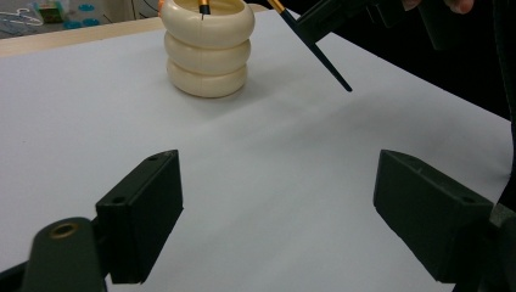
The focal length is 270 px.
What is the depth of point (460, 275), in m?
0.069
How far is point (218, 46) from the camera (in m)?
0.280
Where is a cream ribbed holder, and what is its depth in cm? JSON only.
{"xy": [207, 39], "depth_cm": 27.1}
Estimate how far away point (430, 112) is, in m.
0.386
